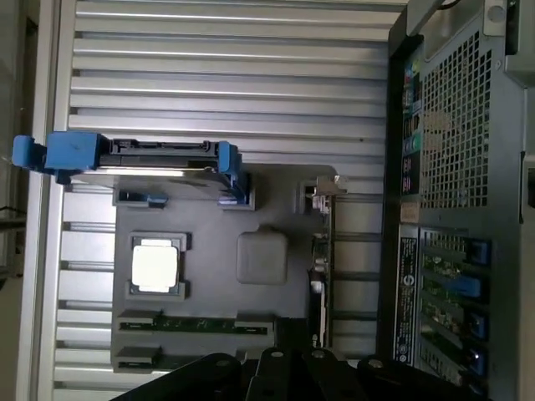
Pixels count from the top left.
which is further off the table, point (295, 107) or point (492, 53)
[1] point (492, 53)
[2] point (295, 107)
1
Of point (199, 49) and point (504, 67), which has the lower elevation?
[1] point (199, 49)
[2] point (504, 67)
1
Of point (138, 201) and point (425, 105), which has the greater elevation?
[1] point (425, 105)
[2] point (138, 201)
1
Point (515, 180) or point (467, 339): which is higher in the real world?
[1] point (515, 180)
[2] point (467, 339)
1
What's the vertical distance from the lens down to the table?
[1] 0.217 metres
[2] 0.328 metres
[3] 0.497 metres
2
